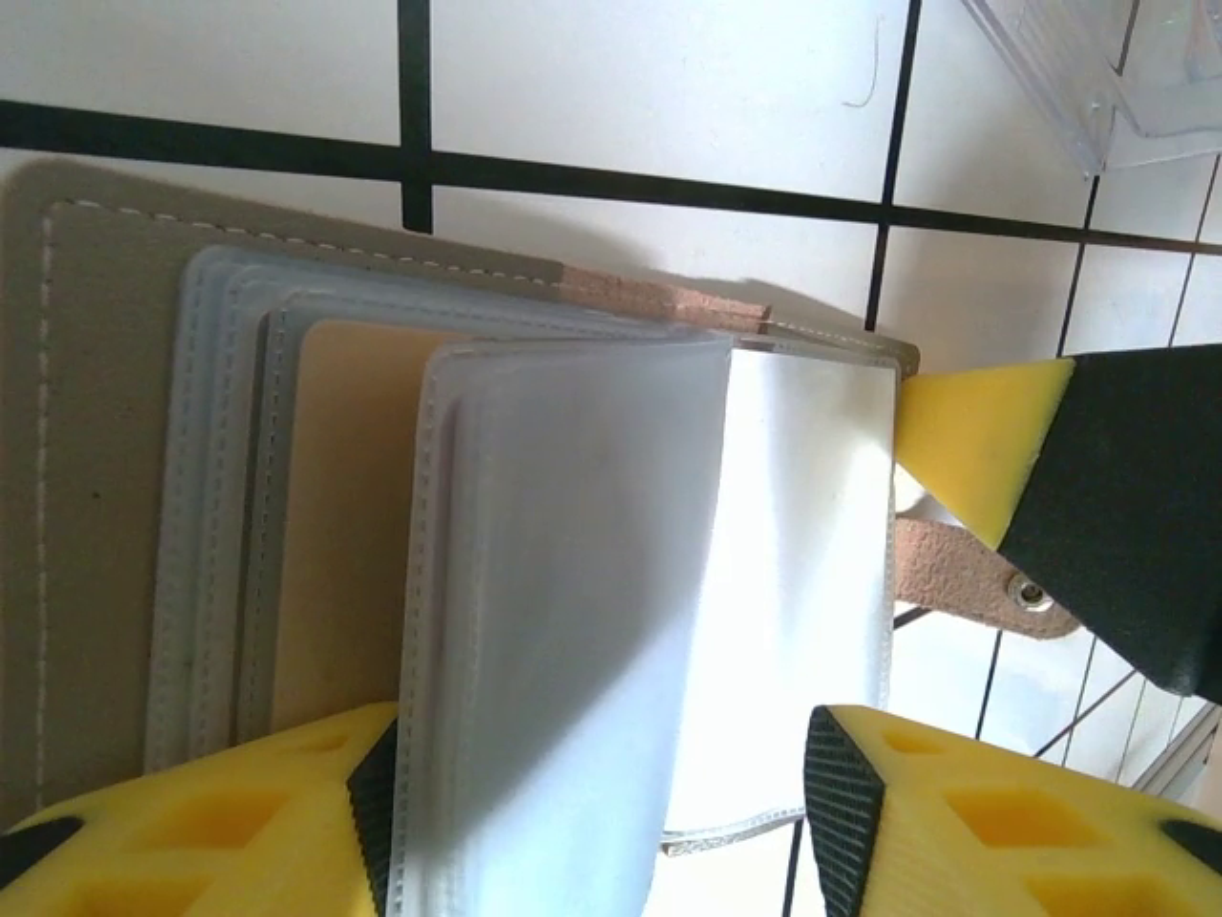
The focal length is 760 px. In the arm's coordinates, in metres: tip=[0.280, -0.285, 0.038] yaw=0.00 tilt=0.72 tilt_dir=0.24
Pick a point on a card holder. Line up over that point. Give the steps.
Card holder: pixel (569, 457)
Going straight down, the gripper lands at: (616, 736)
Offset right in the picture ≈ -0.005 m
Offset up in the picture ≈ 0.037 m
Picture right, in the arm's axes = (cos(yaw), sin(yaw)) = (cos(0.00), sin(0.00)) = (1.000, 0.000)
Picture up, in the arm's axes = (-sin(yaw), cos(yaw)) = (0.000, 1.000)
Move = offset right * picture right + offset up * picture up = -0.005 * (1.000, 0.000) + 0.037 * (0.000, 1.000) = (-0.005, 0.037) m
Goal = tip + move = (0.280, -0.285) + (-0.005, 0.037) = (0.275, -0.248) m
Distance to move = sqrt((-0.005)^2 + 0.037^2) = 0.037 m
Lined up before the move (within 0.02 m)? 0.037 >= 0.02, so no
